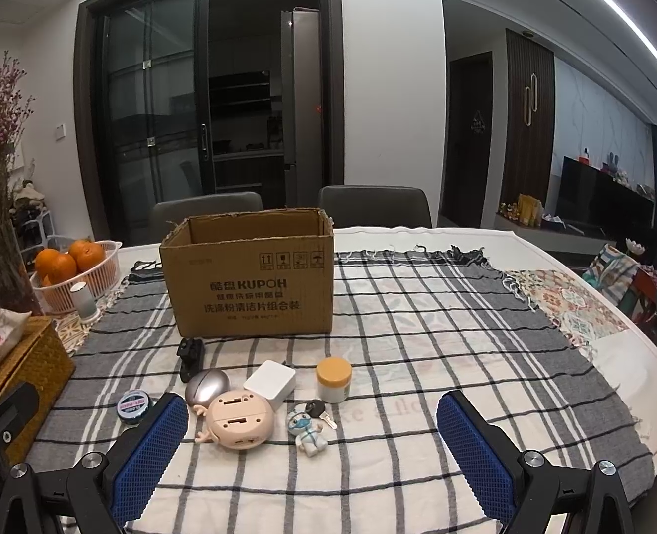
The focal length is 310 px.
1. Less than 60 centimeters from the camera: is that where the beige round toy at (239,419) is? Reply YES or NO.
YES.
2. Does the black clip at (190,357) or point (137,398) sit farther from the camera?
The black clip at (190,357).
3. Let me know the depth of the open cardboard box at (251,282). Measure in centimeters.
Around 38.8 centimeters.
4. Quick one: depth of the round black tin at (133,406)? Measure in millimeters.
Around 275 millimeters.
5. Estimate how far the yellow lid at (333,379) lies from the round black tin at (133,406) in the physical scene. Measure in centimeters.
Around 23.8 centimeters.
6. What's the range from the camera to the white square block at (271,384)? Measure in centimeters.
Around 32.0 centimeters.
